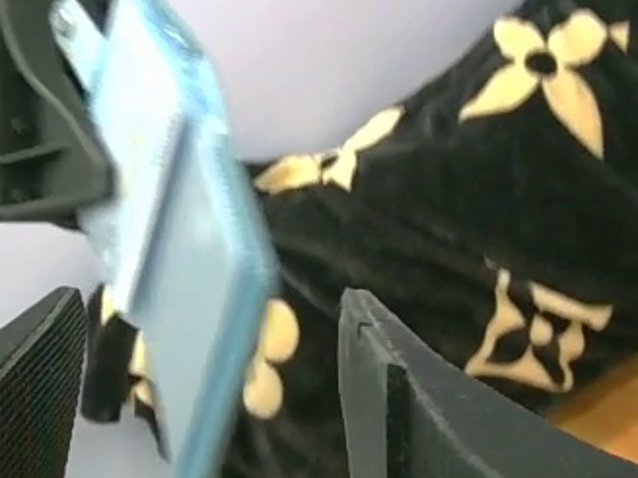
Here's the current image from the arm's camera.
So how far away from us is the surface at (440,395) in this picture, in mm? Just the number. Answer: 97
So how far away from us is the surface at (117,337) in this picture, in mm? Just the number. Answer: 734
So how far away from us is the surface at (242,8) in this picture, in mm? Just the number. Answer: 781
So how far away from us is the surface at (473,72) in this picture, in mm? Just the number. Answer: 779
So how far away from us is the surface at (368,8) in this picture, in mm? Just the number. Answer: 822
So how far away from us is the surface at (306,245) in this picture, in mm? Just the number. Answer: 699
